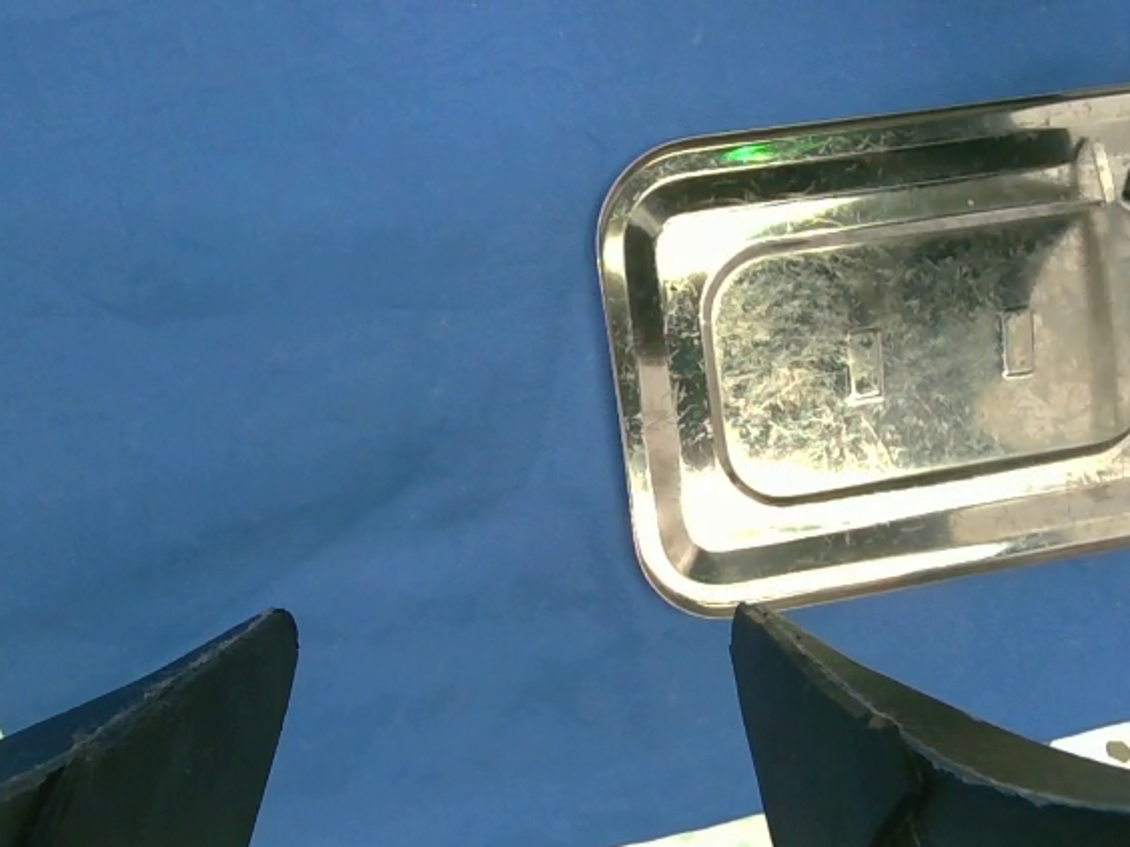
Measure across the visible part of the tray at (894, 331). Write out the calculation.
True span: about 16.6 cm
Edges: (885, 118), (939, 576)
Span in the image = sqrt((939 - 885)^2 + (576 - 118)^2) = 461 px
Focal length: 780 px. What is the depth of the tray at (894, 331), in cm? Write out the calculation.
Distance from the camera = focal length * true span / span in the image = 780 * 16.6 / 461 = 28.1 cm
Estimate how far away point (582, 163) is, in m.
0.257
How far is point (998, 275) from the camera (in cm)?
28.0
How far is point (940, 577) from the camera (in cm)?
29.4
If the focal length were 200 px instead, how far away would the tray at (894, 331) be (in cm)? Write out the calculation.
Distance from the camera = focal length * true span / span in the image = 200 * 16.6 / 461 = 7.2 cm
